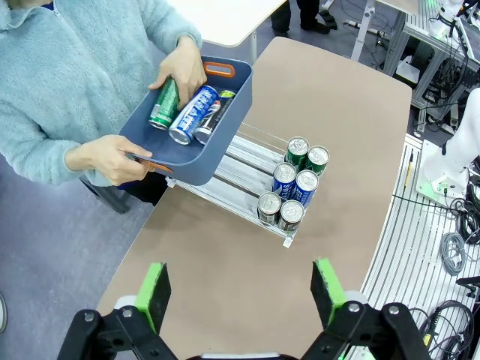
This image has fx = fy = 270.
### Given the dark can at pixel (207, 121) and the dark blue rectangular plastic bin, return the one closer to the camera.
Between the dark can at pixel (207, 121) and the dark blue rectangular plastic bin, the lens is nearest to the dark blue rectangular plastic bin.

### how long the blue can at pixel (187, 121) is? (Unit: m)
In the real world, the longest dimension of the blue can at pixel (187, 121) is about 0.143 meters.

